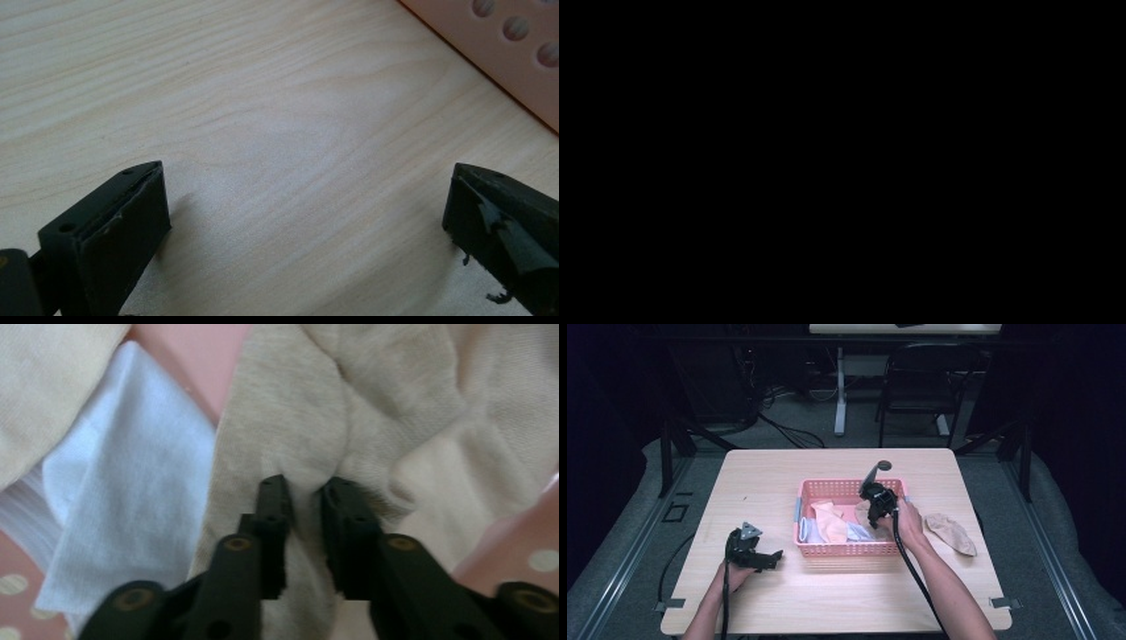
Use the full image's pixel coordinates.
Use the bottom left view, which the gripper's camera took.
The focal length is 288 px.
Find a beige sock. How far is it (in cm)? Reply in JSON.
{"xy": [368, 403], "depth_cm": 9.9}
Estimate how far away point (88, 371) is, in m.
0.097
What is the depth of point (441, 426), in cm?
9.8
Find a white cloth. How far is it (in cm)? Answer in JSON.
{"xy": [132, 462], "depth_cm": 9.7}
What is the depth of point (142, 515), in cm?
9.9
